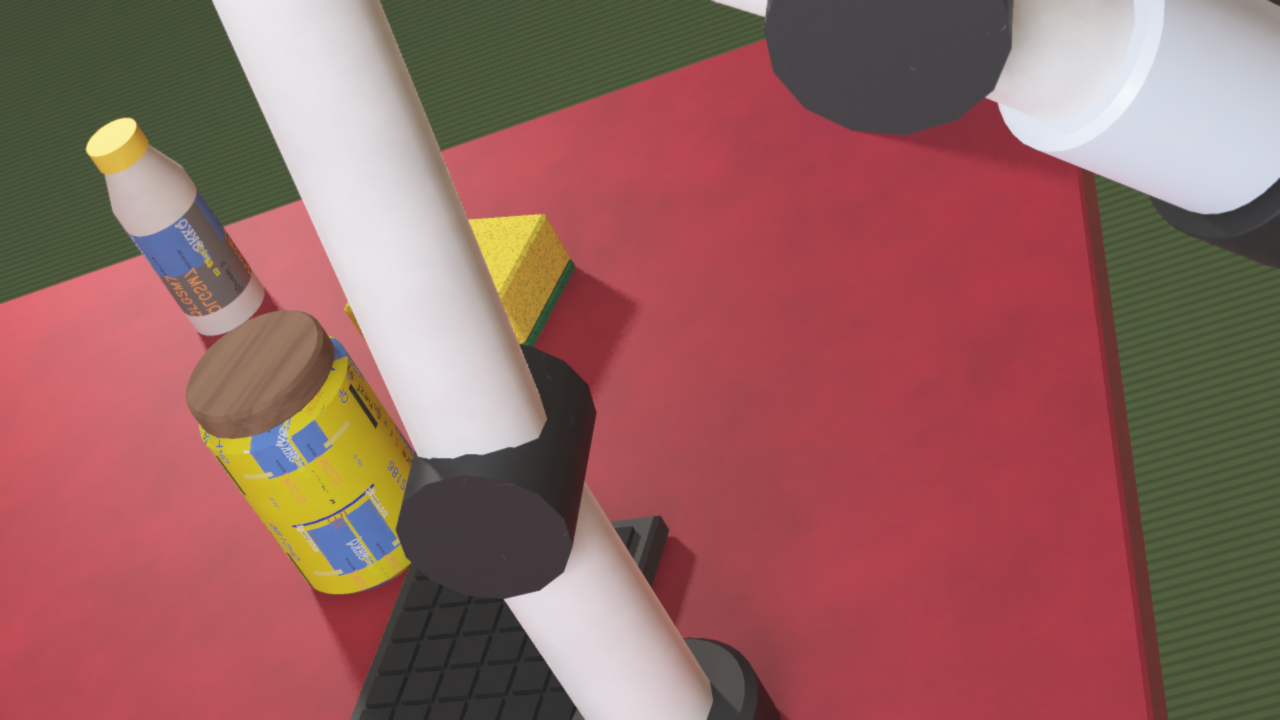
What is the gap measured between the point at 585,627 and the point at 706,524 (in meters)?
0.202

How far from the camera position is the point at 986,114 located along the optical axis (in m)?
1.457

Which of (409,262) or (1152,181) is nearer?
(1152,181)

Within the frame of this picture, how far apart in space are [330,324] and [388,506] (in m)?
0.228

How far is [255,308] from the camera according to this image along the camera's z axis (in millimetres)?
1611

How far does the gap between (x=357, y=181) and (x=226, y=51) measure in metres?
2.687

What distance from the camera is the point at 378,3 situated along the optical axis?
97.1 cm

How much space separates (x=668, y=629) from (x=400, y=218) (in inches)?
9.56

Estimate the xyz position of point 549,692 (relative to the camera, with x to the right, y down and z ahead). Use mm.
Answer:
(-39, 144, 1265)

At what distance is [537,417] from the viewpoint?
108.3cm

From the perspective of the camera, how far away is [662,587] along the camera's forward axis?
4.281ft

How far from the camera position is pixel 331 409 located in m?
1.332

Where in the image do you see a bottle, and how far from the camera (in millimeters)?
(176,230), 1566 millimeters

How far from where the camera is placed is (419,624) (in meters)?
1.331

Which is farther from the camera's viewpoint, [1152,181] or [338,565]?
[338,565]

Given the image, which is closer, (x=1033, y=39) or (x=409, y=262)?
(x=1033, y=39)

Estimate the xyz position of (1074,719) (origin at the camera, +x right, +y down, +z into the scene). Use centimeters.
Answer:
(17.1, 14.1, 114.7)

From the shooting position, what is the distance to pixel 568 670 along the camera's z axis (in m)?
1.149
